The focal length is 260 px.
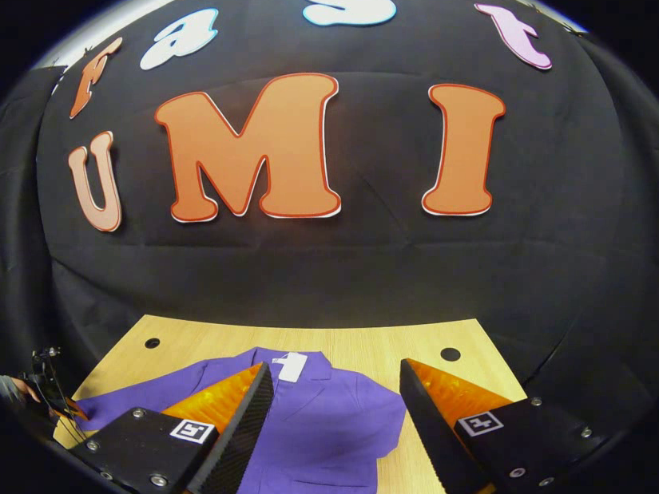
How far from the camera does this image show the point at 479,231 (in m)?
0.491

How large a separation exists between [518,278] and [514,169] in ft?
1.151

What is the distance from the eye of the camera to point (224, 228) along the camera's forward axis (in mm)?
507

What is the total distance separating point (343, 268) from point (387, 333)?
0.284m

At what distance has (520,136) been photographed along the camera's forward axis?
359mm

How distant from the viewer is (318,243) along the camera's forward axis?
20.65 inches

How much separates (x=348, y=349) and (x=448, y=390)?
0.564 meters

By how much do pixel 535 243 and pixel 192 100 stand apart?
0.832 meters

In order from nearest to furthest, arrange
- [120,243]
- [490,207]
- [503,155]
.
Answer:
[503,155]
[490,207]
[120,243]

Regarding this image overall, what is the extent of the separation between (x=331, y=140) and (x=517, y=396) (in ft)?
2.377

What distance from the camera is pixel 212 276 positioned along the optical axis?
0.589 metres

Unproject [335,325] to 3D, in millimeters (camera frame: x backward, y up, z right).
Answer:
(-682, -245, 16)

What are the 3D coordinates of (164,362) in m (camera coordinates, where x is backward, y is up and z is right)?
(-0.517, -0.347, -0.444)

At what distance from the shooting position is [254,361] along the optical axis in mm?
556

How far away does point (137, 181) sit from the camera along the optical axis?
436 mm

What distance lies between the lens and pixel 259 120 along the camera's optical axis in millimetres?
376

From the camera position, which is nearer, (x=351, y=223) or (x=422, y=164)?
(x=422, y=164)

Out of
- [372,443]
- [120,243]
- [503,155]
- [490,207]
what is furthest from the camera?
[120,243]

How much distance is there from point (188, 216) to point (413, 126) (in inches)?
18.93

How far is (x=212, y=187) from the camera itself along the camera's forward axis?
450mm

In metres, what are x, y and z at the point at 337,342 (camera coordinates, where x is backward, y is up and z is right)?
(-0.646, -0.291, 0.022)

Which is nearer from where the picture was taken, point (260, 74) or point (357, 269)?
point (260, 74)
